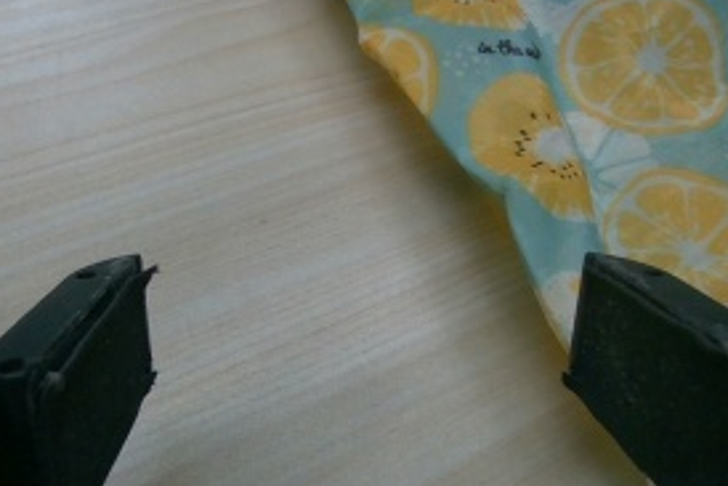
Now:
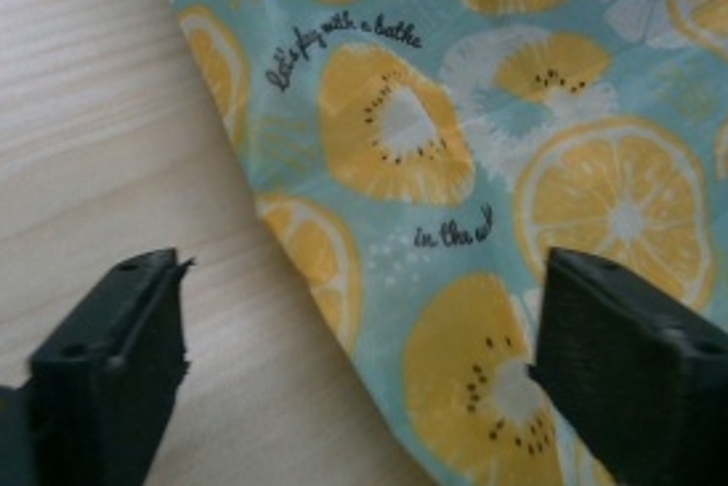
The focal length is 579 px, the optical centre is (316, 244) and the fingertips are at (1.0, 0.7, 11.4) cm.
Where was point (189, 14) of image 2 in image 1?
out of view
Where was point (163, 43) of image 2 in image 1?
out of view
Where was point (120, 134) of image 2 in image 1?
[252, 5]
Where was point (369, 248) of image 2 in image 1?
[444, 53]
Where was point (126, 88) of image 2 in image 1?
out of view
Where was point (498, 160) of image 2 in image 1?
[548, 21]
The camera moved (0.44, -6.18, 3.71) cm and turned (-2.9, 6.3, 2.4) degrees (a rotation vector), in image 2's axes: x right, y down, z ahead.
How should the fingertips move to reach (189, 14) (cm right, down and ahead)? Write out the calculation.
Match in image 1: out of view, so can't triangulate
Depth by eye ≈ 14.9 cm
Right of the camera = (x - centre x) * depth / focal length = (189 - 316) * 14.9 / 579 = -3.3 cm
Down from the camera = (y - centre y) * depth / focal length = (14 - 244) * 14.9 / 579 = -5.9 cm
From the fingertips = (right, down, depth) - fingertips = (-3.3, -5.9, 14.9) - (1.0, 0.7, 11.4) = (-4.3, -6.6, 3.5) cm
Between the fingers? no
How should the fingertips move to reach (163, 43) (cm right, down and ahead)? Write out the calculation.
Match in image 1: out of view, so can't triangulate
Depth by eye ≈ 17.4 cm
Right of the camera = (x - centre x) * depth / focal length = (163 - 316) * 17.4 / 579 = -4.6 cm
Down from the camera = (y - centre y) * depth / focal length = (43 - 244) * 17.4 / 579 = -6.0 cm
From the fingertips = (right, down, depth) - fingertips = (-4.6, -6.0, 17.4) - (1.0, 0.7, 11.4) = (-5.6, -6.7, 6.0) cm
Between the fingers? no
